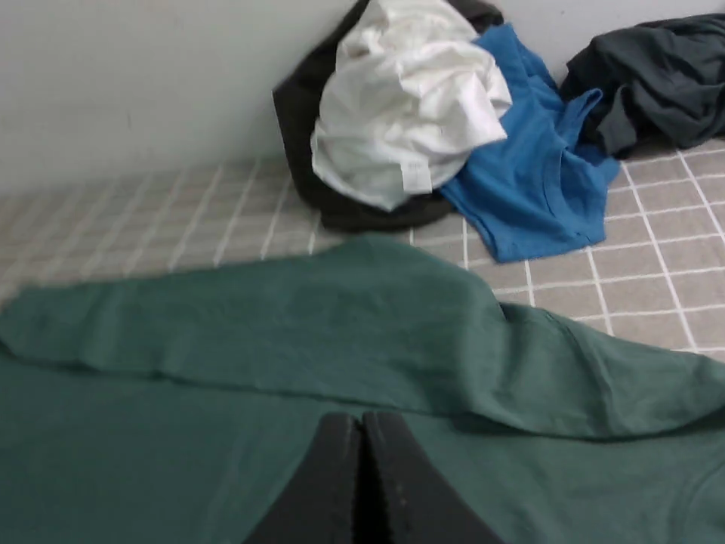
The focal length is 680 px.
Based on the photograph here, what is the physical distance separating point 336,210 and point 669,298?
297mm

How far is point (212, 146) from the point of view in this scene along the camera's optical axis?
0.826 m

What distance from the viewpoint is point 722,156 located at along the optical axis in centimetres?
60.0

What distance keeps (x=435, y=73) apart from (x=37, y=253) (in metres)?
0.465

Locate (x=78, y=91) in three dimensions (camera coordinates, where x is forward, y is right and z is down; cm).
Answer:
(79.2, -33.0, -20.9)

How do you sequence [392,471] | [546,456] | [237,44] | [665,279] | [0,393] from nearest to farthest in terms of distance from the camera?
1. [392,471]
2. [546,456]
3. [665,279]
4. [0,393]
5. [237,44]

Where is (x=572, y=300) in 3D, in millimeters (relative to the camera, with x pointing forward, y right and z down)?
(508, 153, 21)

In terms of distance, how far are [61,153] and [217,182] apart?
22.7cm

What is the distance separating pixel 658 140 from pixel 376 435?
2.036 feet

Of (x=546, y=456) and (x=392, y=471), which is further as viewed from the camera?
(x=546, y=456)

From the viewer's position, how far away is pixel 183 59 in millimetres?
754

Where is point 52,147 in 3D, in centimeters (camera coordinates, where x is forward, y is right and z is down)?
(84.7, -38.6, -15.5)

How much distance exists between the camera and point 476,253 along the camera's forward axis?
0.575m

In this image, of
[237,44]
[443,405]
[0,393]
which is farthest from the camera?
[237,44]

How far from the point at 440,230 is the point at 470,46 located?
0.529ft

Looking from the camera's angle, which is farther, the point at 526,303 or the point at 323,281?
the point at 323,281

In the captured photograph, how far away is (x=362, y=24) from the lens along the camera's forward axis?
0.650m

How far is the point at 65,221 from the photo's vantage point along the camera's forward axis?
2.577 ft

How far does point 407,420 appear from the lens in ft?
1.485

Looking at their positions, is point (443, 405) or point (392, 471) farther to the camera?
point (443, 405)

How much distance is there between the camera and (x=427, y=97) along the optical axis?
1.937 feet

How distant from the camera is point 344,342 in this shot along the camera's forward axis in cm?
51.8

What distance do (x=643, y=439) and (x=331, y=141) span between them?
0.365 meters
